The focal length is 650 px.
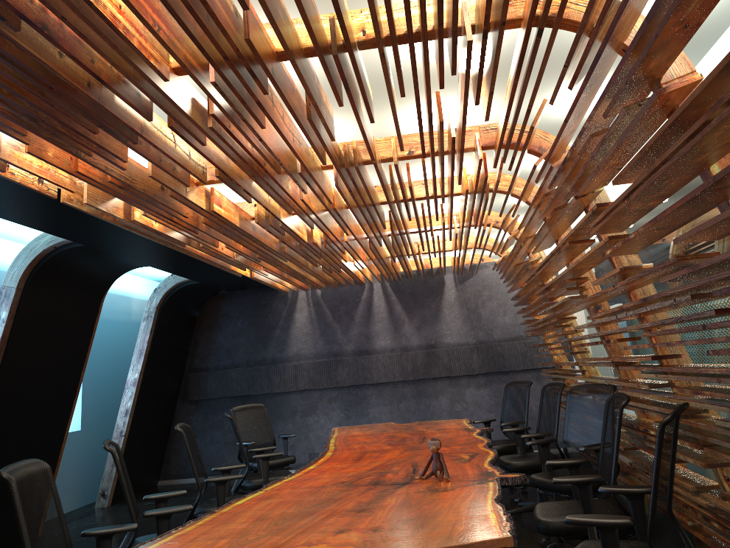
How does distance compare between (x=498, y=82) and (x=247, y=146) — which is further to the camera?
(x=498, y=82)

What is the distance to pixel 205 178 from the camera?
463cm

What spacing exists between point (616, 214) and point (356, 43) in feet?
5.83

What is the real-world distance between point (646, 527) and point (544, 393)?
3325mm

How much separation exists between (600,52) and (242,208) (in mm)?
4393

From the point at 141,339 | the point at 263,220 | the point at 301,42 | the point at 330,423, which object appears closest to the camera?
the point at 301,42

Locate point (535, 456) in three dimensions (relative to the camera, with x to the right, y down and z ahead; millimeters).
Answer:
(1634, 1728, 6525)

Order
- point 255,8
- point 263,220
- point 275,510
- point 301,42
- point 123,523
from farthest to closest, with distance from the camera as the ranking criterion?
point 123,523 → point 263,220 → point 275,510 → point 255,8 → point 301,42

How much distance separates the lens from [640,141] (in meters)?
3.31

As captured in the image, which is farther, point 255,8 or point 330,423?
point 330,423

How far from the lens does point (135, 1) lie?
7.70 feet

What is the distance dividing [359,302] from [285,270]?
2539 millimetres

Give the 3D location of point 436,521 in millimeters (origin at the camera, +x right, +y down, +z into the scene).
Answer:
(330, 1127, 3181)

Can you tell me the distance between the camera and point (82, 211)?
508 cm

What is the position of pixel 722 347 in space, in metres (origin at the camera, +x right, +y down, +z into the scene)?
(3.01, 0.61, 5.59)

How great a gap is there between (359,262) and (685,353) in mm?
4979

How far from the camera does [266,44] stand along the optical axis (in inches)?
116

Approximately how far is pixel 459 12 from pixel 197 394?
9567mm

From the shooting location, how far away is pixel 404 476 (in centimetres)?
453

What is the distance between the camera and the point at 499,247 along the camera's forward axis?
26.5 feet

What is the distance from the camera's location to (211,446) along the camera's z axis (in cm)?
1127

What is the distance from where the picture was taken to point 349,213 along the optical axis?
6645mm

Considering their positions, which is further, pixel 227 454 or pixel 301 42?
pixel 227 454
